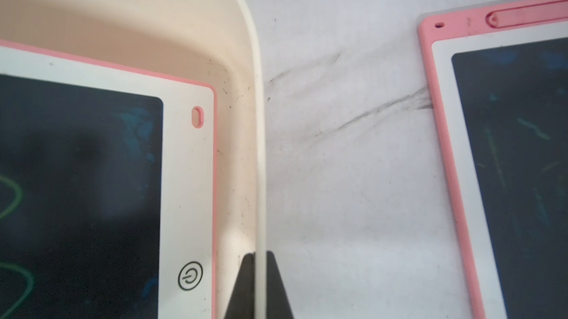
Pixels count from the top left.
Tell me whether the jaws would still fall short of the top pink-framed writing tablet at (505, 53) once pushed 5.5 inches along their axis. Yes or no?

no

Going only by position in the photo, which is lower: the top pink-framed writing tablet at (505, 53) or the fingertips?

the fingertips

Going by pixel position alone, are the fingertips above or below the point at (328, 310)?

above

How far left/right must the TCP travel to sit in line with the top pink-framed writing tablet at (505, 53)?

5.1 inches right

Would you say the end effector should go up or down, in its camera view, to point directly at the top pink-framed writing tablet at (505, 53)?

up

